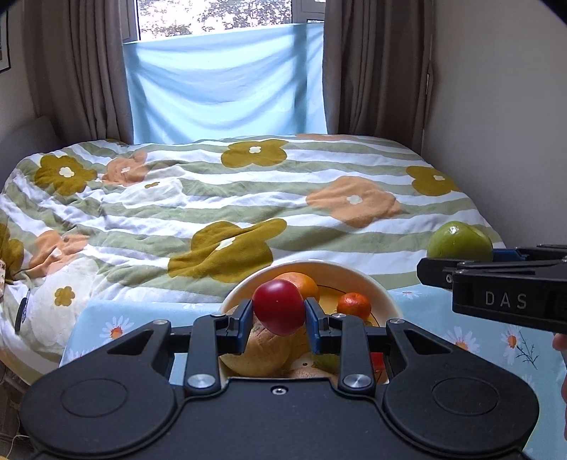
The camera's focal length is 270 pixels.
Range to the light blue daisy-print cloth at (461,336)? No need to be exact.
about 26 centimetres

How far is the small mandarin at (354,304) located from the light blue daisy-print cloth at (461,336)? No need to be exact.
about 16 centimetres

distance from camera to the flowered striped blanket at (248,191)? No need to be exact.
about 84 centimetres

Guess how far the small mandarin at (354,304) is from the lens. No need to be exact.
about 27 centimetres

